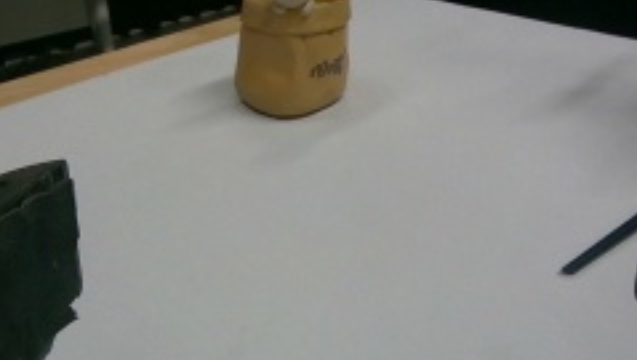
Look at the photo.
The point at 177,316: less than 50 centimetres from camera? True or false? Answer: True.
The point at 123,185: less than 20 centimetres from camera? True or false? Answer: False.
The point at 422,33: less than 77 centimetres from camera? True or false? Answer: True.
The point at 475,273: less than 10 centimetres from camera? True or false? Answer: False.
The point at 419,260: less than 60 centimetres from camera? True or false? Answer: True.
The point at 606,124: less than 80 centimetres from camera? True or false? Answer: True.
